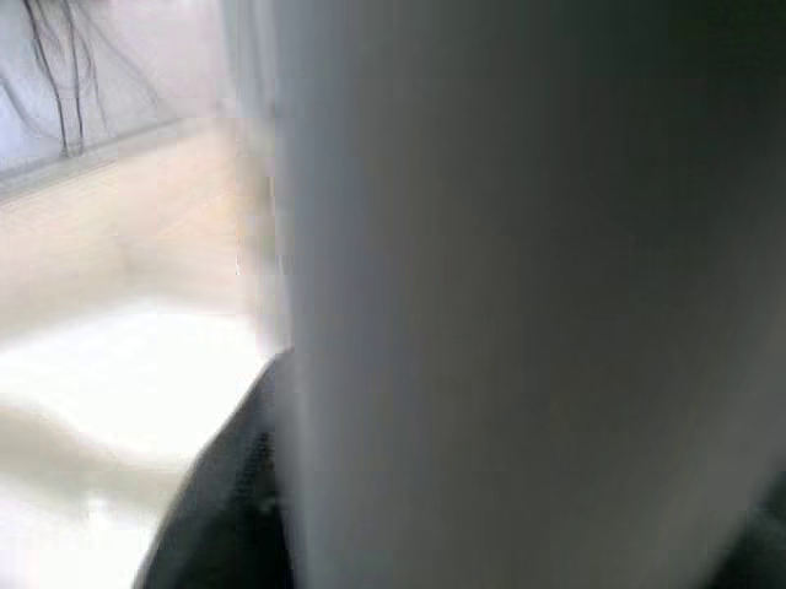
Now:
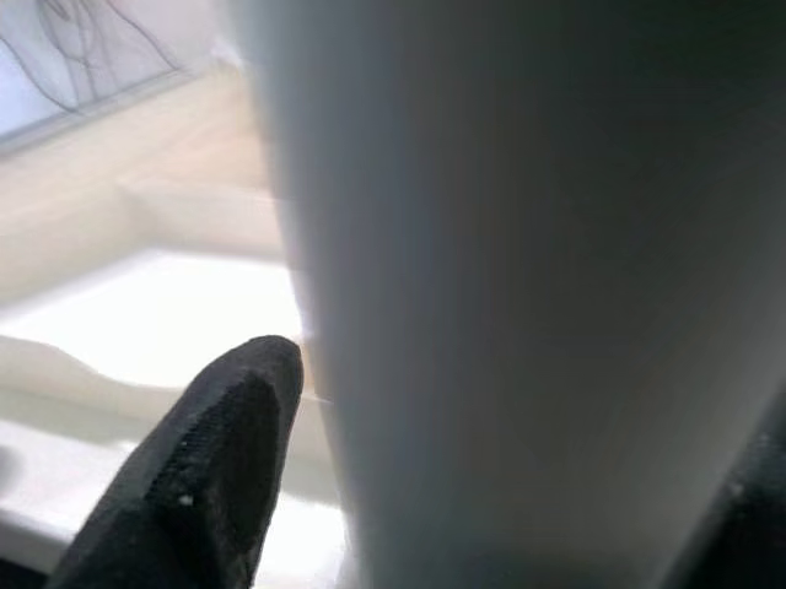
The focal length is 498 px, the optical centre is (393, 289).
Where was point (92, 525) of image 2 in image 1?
on the gripper
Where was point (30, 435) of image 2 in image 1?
out of view
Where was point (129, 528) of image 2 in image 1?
on the gripper
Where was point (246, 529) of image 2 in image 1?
on the gripper
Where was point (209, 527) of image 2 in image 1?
on the gripper
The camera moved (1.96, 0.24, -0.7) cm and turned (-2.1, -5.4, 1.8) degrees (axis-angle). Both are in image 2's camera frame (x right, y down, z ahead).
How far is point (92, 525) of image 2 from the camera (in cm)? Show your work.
Same point in image 1: it moves with the camera, so can't triangulate
Depth ≈ 5.8 cm
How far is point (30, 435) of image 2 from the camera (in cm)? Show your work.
Same point in image 1: out of view, so can't triangulate
Depth ≈ 18.1 cm
